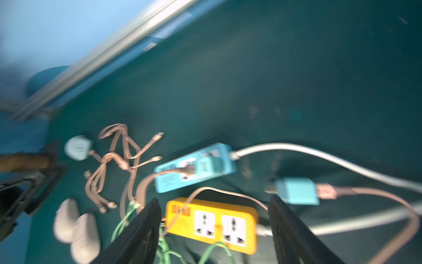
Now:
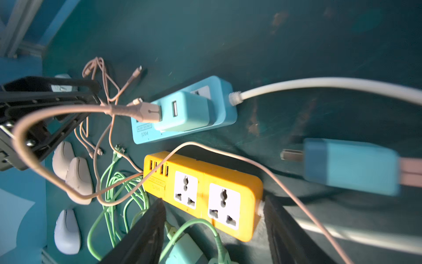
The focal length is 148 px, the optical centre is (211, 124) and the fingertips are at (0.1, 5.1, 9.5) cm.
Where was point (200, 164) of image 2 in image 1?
[213, 203]
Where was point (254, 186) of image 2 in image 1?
[253, 213]
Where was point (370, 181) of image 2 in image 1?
[307, 198]
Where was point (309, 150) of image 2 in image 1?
[278, 185]
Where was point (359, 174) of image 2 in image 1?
[302, 194]
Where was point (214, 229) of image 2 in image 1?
[229, 250]
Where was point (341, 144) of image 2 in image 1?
[292, 179]
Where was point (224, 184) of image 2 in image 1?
[234, 214]
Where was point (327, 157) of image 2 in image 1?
[287, 187]
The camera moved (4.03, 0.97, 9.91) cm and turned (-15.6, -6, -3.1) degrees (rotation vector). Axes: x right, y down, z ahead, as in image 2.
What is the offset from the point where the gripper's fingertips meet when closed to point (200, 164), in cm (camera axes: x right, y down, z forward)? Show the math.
Match in image 1: (213, 203)
Lens distortion: small
Corrected for the turn = (213, 203) rotated by (15.6, 6, 3.1) degrees = (225, 157)
Shift in x = 225 - 200 = 25 px
Pixels from centre = 225 - 211 = 14 px
Depth = (focal length · move right - pixels from centre · move ahead) / shift = (148 · 4.03 - 14 · 9.91) / 25 = (596.44 - 138.74) / 25 = 457.7 / 25 = 18.3 cm
Right of the camera ≈ -1.3 cm
Down from the camera ≈ 4.6 cm
From the fingertips = (right, down, depth) - fingertips = (-1.3, 4.6, 18.3) - (0.1, 5.1, 9.5) = (-1.4, -0.5, 8.8) cm
Is that point where the fingertips would close? no
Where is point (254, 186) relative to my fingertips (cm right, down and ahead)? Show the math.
Match in image 1: (253, 213)
Lens distortion: small, but non-square pixels can throw off triangulation
Depth by eye ≈ 14.2 cm
Right of the camera ≈ 4.1 cm
Down from the camera ≈ 5.6 cm
From the fingertips = (right, down, depth) - fingertips = (4.1, 5.6, 14.2) - (0.1, 5.1, 9.5) = (4.0, 0.5, 4.7) cm
Is that point where the fingertips would close? no
